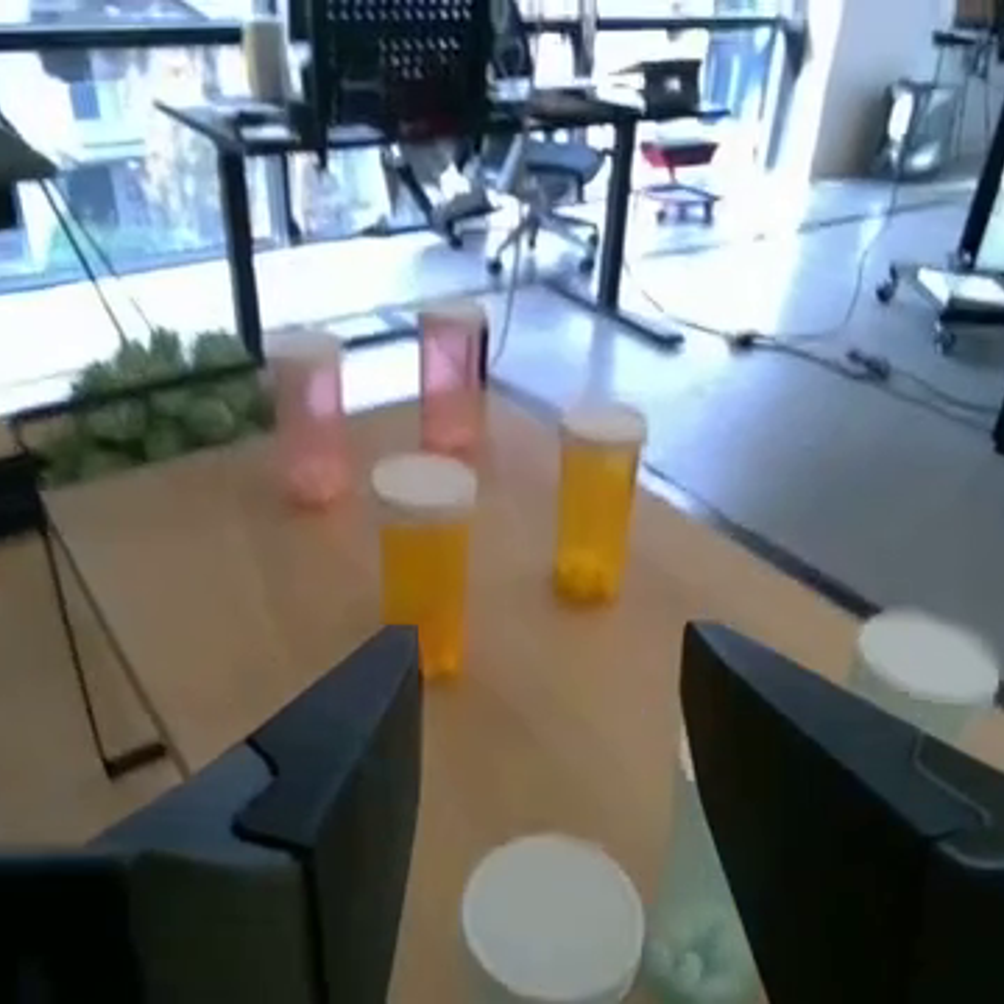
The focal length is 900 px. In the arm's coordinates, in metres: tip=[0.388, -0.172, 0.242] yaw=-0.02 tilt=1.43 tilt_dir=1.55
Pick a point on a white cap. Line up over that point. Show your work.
White cap: pixel (553, 907)
Where the gripper would land: (545, 887)
Gap right in the image ~ 0.001 m
Gap up in the image ~ -0.003 m
Image right, in the arm's axes = (cos(yaw), sin(yaw)) = (cos(-0.02), sin(-0.02)) = (1.000, -0.020)
Image up, in the arm's axes = (-sin(yaw), cos(yaw)) = (0.020, 1.000)
Move = gap right * image right + gap up * image up = 0.001 * (1.000, -0.020) + (-0.003) * (0.020, 1.000) = (0.001, -0.003) m
Goal = tip + move = (0.388, -0.172) + (0.001, -0.003) = (0.389, -0.175) m
Distance to move = sqrt(0.001**2 + (-0.003)**2) = 0.003 m
Lined up before the move (within 0.02 m)? 0.003 < 0.02, so yes
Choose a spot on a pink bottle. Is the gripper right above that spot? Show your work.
Pink bottle: pixel (305, 350)
Where the gripper would land: (545, 887)
Gap right in the image ~ -0.069 m
Gap up in the image ~ 0.202 m
Image right, in the arm's axes = (cos(yaw), sin(yaw)) = (cos(-0.02), sin(-0.02)) = (1.000, -0.020)
Image up, in the arm's axes = (-sin(yaw), cos(yaw)) = (0.020, 1.000)
Move = gap right * image right + gap up * image up = -0.069 * (1.000, -0.020) + 0.202 * (0.020, 1.000) = (-0.065, 0.203) m
Goal = tip + move = (0.388, -0.172) + (-0.065, 0.203) = (0.323, 0.031) m
Distance to move = sqrt((-0.065)**2 + 0.203**2) = 0.213 m
Lined up (within 0.02 m)? 0.213 >= 0.02, so no
